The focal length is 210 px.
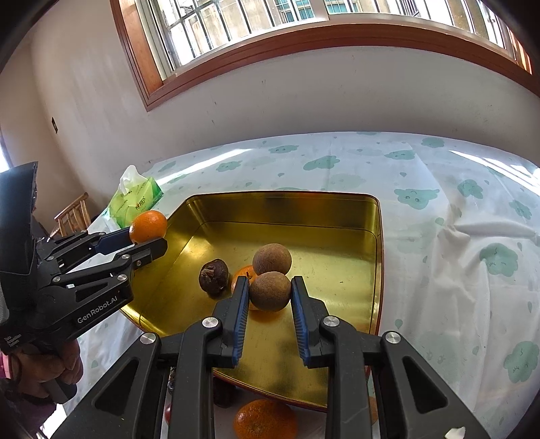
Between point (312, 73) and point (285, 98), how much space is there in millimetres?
114

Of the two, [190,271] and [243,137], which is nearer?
[190,271]

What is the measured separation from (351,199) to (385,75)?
0.455 m

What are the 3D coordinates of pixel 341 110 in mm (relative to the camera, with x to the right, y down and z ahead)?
(199, -327, 479)

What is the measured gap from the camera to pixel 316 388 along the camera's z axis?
11.5 cm

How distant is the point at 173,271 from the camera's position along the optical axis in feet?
0.789

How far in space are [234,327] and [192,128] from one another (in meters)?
0.810

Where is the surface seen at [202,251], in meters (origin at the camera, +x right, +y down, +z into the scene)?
(-0.085, 0.028, 0.254)

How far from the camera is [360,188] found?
26.8cm

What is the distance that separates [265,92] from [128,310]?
620mm

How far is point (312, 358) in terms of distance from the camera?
6.4 centimetres

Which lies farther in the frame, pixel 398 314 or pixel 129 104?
pixel 129 104

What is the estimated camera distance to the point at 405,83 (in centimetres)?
34.4

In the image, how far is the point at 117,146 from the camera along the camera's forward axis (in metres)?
0.936

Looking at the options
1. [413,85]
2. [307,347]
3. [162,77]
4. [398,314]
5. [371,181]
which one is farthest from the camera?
[162,77]

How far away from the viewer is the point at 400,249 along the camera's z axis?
181mm

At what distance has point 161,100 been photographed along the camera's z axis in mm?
635

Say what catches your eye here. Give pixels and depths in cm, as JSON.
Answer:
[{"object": "small round brown rough-skinned fruit", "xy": [270, 291], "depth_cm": 10.5}, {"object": "tin", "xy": [281, 363], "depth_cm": 13.8}]
